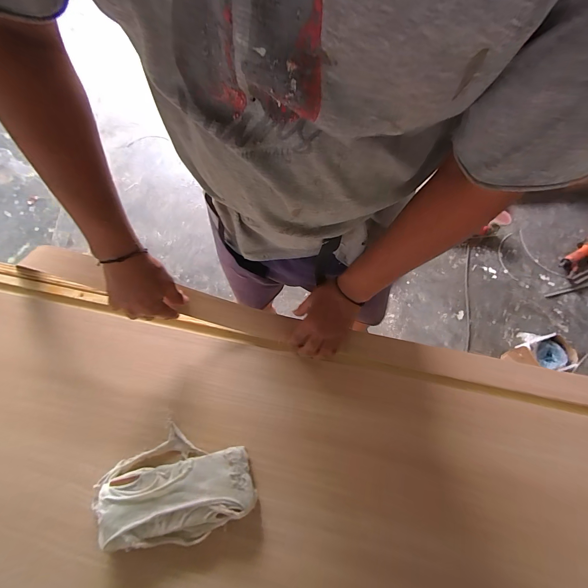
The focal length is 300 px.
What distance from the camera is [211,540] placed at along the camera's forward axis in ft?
1.341

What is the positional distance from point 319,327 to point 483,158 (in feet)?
0.971

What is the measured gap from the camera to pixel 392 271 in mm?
374

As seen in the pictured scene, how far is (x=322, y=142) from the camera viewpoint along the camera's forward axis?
239mm

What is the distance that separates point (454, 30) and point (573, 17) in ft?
0.228

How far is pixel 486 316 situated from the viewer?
1.232m

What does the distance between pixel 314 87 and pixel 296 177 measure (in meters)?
0.083

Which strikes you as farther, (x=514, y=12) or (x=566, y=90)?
(x=566, y=90)

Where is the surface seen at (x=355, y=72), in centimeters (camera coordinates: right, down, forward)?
(3.7, -13.3, 17.7)

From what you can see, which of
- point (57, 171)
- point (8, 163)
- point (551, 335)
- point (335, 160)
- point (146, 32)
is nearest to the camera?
point (146, 32)

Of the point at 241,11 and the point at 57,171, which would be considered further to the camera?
the point at 57,171

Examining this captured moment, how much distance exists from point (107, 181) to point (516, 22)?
0.377 metres

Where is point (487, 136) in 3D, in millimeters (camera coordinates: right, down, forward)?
(155, -126, 237)

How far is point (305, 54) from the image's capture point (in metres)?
0.173

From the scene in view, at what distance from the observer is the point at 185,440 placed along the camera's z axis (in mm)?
446

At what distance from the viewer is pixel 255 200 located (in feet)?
0.966

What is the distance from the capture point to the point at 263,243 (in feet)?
1.446

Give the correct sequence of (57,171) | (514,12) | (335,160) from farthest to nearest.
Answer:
(57,171)
(335,160)
(514,12)

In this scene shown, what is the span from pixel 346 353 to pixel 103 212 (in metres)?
0.386

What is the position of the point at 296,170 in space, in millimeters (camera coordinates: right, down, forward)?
(2, -108, 260)

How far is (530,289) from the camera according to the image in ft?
4.219

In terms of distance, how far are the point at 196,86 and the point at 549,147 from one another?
262 mm

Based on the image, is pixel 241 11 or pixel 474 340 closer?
pixel 241 11
